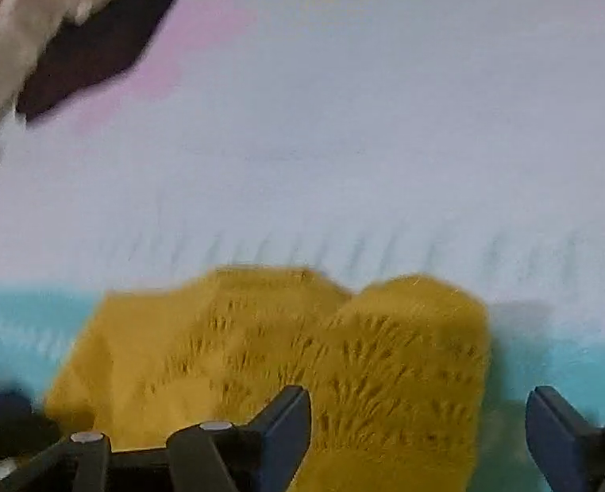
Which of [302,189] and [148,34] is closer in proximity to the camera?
[302,189]

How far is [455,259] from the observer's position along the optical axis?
267 mm

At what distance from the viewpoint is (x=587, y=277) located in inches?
9.00

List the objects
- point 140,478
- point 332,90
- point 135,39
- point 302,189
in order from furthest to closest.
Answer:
point 135,39, point 332,90, point 302,189, point 140,478

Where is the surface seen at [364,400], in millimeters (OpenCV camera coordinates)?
(18, 47, 175)

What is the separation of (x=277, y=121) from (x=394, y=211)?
137mm

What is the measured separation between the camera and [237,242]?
1.137 feet

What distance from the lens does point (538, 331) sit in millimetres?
226

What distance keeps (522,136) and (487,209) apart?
0.051m

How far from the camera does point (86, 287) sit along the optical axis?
396 millimetres

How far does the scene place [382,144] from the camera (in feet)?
1.111

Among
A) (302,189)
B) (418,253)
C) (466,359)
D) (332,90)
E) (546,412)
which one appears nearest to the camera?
(546,412)

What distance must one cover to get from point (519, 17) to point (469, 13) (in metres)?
0.040

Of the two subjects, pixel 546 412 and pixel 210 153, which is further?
pixel 210 153

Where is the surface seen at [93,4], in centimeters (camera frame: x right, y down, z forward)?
(-31.6, -34.4, 77.5)

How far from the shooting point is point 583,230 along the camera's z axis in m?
0.242

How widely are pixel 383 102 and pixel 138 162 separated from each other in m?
0.208

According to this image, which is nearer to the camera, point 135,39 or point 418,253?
point 418,253

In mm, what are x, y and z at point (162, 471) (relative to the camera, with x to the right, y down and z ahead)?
(-25, 37, 94)

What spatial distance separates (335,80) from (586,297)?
0.243m

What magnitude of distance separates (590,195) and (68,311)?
333mm

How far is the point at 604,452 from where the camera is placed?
90mm

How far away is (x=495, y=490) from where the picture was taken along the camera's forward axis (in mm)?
195
